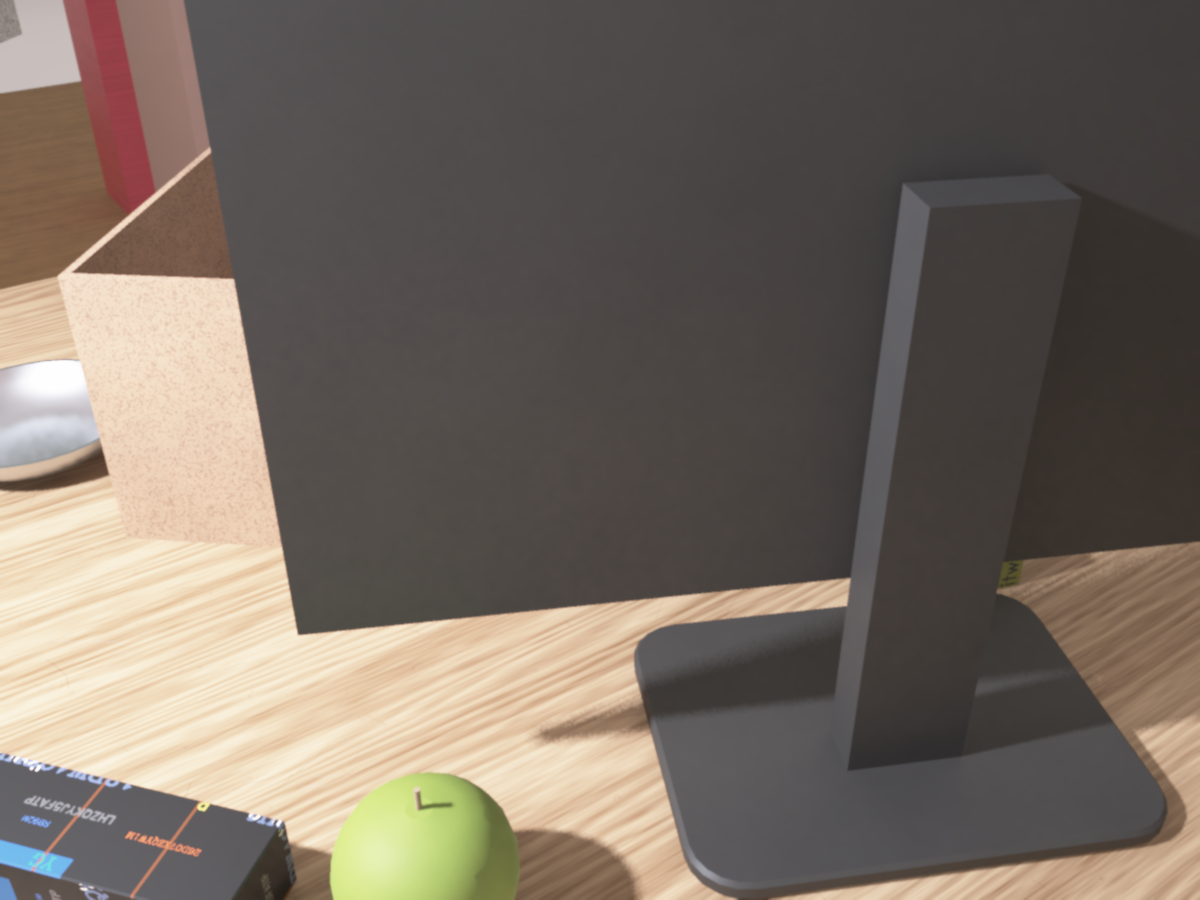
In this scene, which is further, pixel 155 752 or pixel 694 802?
pixel 155 752

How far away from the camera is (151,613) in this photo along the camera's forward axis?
66.5 centimetres

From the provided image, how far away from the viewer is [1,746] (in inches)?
22.88

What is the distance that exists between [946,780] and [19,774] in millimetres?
406

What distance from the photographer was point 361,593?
48.9 cm

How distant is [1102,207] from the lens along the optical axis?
449 millimetres

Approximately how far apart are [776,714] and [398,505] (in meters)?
0.23

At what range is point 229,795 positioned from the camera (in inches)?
21.83

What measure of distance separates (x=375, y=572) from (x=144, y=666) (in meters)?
0.21

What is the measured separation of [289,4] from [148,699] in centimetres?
37.9

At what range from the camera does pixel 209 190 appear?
80.7 cm

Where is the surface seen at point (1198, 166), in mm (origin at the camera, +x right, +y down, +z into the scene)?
(221, -105, 447)

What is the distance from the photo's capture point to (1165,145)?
440 millimetres

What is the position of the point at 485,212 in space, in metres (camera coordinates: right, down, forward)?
(-0.039, -0.081, 0.413)

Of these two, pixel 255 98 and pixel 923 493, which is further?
pixel 923 493

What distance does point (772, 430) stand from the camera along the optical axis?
47.9 cm
